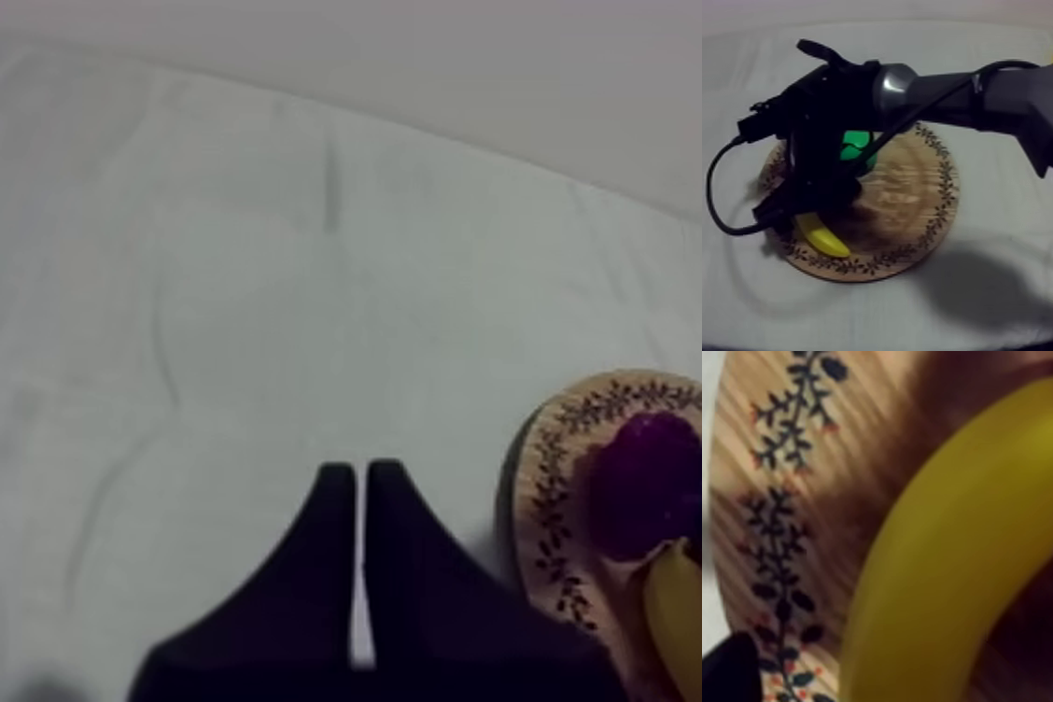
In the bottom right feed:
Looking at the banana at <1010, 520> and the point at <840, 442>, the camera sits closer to the banana at <1010, 520>.
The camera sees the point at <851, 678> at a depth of 120mm.
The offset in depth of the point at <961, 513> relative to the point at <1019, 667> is -42mm.
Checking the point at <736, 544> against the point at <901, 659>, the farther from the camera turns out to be the point at <736, 544>.
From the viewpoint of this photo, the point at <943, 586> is 108mm away.
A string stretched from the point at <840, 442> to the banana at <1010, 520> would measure 51mm.
